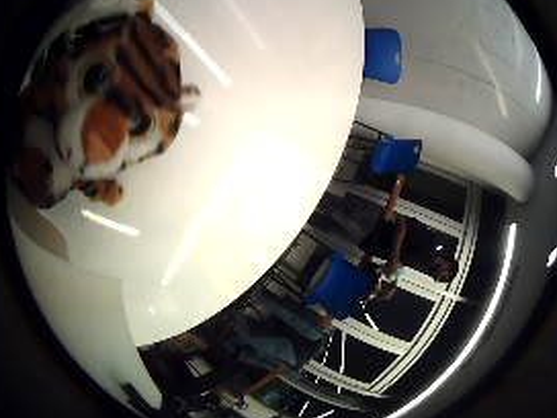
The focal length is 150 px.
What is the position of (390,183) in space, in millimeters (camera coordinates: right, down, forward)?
(2011, -375, 2350)

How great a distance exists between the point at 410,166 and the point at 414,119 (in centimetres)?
80.1

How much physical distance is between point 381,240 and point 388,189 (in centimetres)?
196.9

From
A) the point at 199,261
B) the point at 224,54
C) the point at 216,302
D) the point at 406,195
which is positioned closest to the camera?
the point at 224,54

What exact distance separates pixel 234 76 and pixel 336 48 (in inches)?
10.18

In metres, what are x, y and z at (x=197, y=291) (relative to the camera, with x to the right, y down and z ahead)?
(-0.128, 0.138, 0.222)

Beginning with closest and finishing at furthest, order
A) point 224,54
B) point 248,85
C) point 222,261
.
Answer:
point 224,54
point 248,85
point 222,261

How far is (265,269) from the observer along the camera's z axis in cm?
36.1

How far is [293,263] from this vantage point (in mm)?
2566

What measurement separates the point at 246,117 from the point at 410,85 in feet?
6.761

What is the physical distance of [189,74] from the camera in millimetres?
87

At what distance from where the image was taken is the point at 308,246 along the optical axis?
2560mm

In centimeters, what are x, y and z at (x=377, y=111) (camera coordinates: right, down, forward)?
(120.9, -111.5, 138.0)

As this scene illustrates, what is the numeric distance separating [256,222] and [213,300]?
17.6 centimetres

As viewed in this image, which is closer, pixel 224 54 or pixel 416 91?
pixel 224 54

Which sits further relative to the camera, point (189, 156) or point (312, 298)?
point (312, 298)

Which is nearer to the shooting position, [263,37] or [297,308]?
[263,37]

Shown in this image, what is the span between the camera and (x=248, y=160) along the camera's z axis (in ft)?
0.607

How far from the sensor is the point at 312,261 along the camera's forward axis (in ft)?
8.220

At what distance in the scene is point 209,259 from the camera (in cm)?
21.3

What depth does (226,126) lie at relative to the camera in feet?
0.462

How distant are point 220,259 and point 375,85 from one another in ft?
7.306

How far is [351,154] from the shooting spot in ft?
8.412
